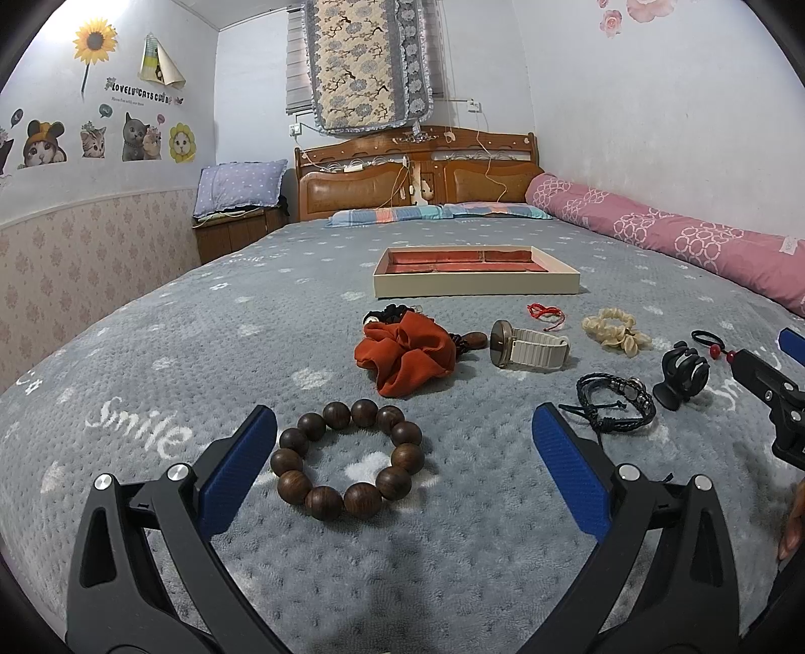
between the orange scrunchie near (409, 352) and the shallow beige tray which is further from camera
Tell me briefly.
The shallow beige tray is more distant.
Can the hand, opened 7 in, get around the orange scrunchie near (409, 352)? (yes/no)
Yes.
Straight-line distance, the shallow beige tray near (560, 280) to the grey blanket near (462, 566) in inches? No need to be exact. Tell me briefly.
Approximately 17 in.
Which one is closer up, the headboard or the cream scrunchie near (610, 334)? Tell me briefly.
The cream scrunchie is closest.
